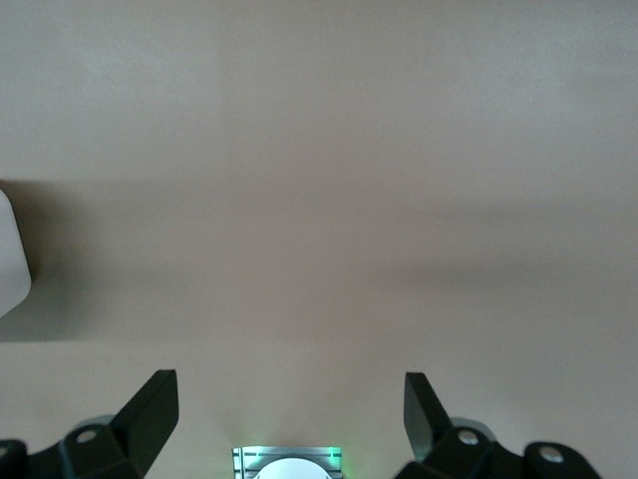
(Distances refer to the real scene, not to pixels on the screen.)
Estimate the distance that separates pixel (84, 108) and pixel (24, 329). 37.0 cm
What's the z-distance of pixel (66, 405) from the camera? 65.5 cm
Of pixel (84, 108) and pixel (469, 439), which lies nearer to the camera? Pixel (469, 439)
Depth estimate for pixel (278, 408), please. 65.8 cm
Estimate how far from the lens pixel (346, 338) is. 61.7 cm
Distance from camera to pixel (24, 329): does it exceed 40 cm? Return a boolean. True
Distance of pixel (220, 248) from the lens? 56.9 cm
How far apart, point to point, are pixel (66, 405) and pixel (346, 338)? 49.5 cm
